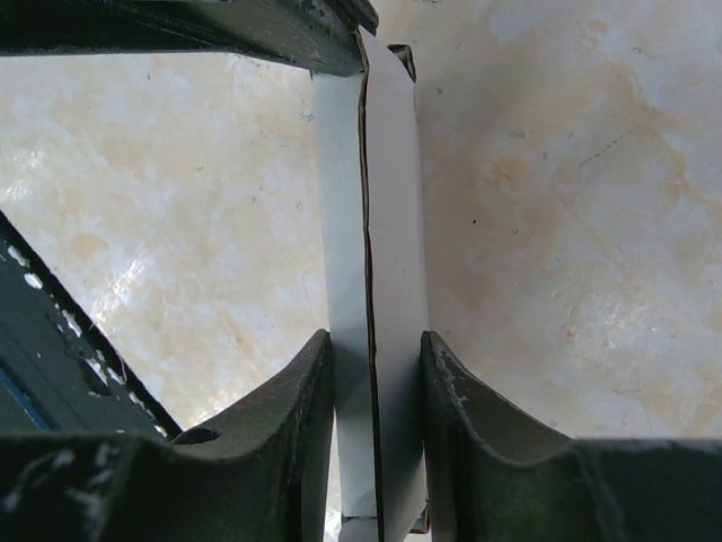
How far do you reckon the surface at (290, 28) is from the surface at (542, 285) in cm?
roughly 14.1 centimeters
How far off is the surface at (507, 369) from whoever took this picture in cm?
Its depth is about 19.9 centimeters.
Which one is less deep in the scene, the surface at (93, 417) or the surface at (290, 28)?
The surface at (290, 28) sits closer.
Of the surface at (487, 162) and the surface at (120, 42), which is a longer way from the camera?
I think the surface at (487, 162).
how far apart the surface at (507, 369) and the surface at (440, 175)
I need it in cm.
approx 8.5 centimeters
